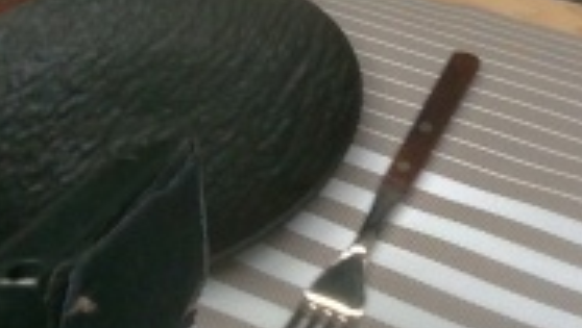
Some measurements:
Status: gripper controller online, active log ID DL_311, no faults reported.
Tell me how far it is between the fork located at (377, 217) and the spot at pixel (229, 238).
64mm
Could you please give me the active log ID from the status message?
DL_311
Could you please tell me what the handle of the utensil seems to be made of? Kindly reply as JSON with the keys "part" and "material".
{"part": "handle", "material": "wood"}
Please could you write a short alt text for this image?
A fork resting on a striped placemat next to a dark round plate.
Which is farther out, the fork located at (377, 217) or the spot at pixel (502, 79)?
the spot at pixel (502, 79)
Quick check: how far is the spot at pixel (101, 101) from the spot at pixel (111, 132)?
23mm
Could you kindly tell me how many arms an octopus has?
Eight arms
Need to know if the spot at pixel (477, 70) is further from the camera than the spot at pixel (251, 282). (Y/N)
Y
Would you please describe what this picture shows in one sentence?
A fork with a brown riveted handle lies on a grey and white striped placemat beside a dark, textured round plate, with dark gripper fingers in the lower left corner.
